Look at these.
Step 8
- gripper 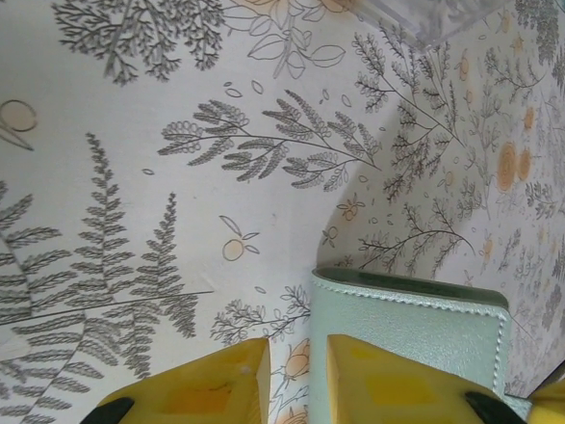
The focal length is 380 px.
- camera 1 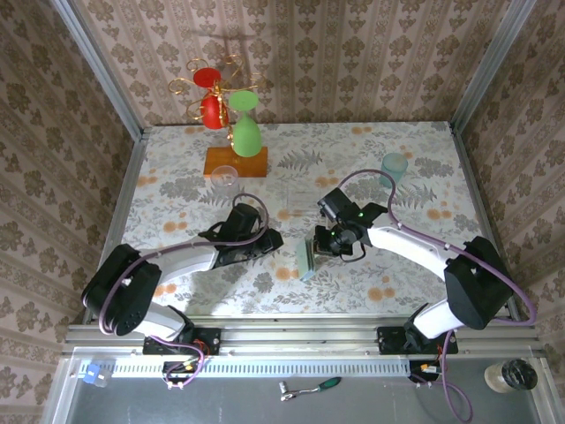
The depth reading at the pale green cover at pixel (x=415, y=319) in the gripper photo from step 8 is 13.1cm.
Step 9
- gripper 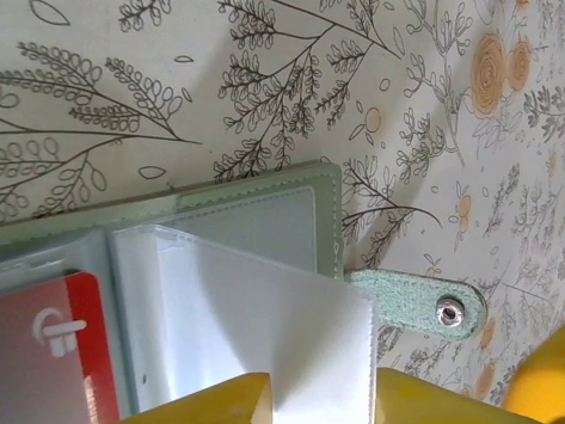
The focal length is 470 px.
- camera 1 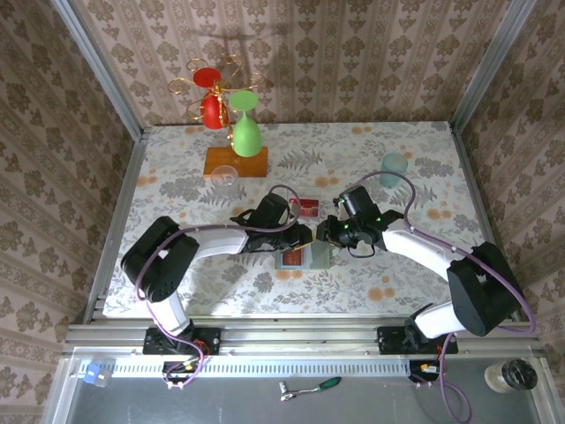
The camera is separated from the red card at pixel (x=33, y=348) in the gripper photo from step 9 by 8.6cm.
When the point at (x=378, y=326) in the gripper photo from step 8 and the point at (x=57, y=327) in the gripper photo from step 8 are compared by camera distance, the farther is the point at (x=378, y=326) in the gripper photo from step 8.
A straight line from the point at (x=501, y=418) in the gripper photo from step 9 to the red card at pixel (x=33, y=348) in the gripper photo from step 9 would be 8.0cm long.
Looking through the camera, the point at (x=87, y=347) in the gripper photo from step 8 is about 10.7cm away.
